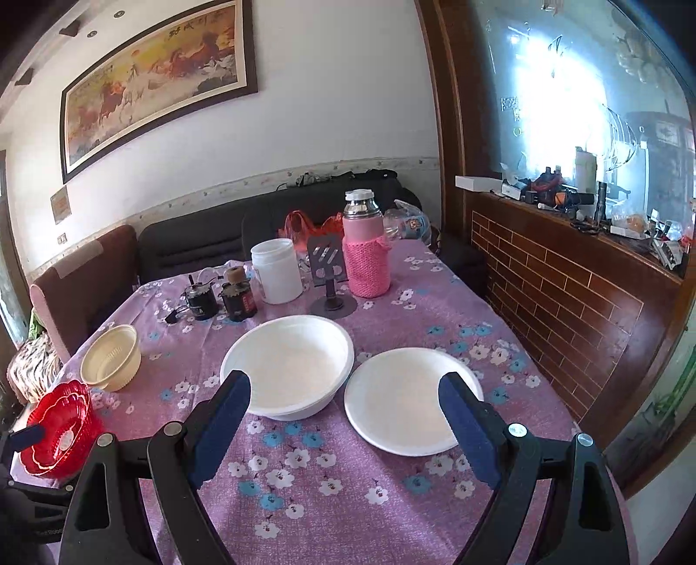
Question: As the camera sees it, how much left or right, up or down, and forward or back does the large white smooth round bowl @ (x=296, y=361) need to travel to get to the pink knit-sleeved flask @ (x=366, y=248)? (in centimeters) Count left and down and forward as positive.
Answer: -9.8, -16.4, 9.6

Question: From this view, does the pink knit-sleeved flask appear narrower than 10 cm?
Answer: Yes

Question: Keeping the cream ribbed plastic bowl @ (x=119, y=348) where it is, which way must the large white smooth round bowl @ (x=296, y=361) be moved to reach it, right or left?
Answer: left

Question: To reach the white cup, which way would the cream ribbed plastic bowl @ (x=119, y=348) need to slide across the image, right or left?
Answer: right

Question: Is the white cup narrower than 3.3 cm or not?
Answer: No

